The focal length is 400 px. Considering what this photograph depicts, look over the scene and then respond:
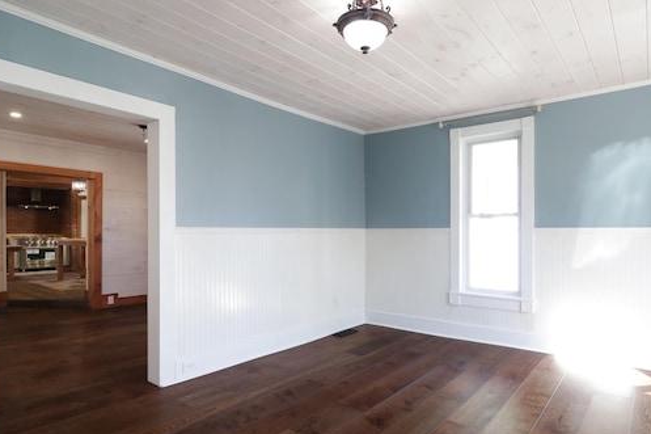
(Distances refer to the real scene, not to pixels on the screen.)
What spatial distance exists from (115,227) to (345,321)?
163 inches

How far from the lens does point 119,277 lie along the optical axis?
6.57m

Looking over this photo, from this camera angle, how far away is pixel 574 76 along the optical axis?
3.37 m

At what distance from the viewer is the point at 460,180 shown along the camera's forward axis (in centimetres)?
448

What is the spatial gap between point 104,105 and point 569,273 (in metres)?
4.21

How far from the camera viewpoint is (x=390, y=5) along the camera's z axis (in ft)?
7.71

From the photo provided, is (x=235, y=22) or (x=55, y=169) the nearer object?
(x=235, y=22)

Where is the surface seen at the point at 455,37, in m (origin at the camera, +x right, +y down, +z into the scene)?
(0.88, -1.20, 2.72)

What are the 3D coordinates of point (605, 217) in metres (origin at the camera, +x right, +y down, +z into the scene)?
(2.60, 0.00, 3.59)

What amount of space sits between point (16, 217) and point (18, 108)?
1159cm

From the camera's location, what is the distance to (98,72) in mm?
2866

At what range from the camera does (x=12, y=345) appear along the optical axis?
14.1 feet

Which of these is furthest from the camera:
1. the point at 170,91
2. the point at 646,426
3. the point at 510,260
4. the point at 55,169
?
the point at 55,169

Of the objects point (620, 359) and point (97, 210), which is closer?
point (620, 359)

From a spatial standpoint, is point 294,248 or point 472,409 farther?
point 294,248

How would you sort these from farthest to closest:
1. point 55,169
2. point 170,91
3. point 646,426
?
point 55,169 > point 170,91 > point 646,426

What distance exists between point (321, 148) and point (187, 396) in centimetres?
292

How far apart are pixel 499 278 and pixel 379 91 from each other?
2.38m

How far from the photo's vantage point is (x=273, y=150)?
4104 mm

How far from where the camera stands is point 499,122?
13.8 ft

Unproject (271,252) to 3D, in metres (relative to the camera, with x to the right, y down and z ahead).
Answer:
(-0.54, 0.36, 4.06)

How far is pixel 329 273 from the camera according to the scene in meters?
4.75

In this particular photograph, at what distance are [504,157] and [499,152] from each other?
0.08m
